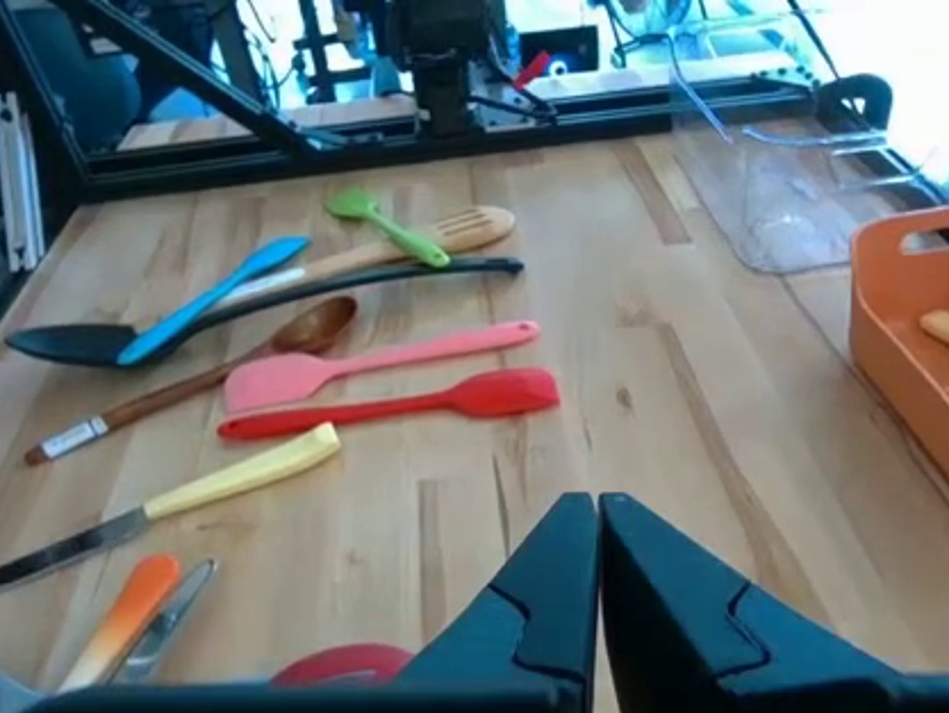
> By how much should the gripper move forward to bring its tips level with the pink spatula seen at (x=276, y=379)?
Approximately 36.0 cm
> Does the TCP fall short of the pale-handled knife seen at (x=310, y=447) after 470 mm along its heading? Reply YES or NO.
NO
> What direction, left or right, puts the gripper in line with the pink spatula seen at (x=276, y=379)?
Left
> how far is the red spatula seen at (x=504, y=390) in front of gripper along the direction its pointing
Approximately 33.9 cm
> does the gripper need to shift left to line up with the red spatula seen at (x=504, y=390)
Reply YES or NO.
YES
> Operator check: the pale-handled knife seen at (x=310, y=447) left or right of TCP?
Left
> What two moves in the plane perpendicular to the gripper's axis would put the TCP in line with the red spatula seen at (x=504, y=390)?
Left 3.2 cm, down 9.7 cm
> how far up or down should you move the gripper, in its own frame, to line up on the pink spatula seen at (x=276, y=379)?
Down 9.7 cm
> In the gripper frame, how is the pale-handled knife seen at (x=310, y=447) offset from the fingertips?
Left 14.2 cm, down 11.6 cm, forward 29.5 cm
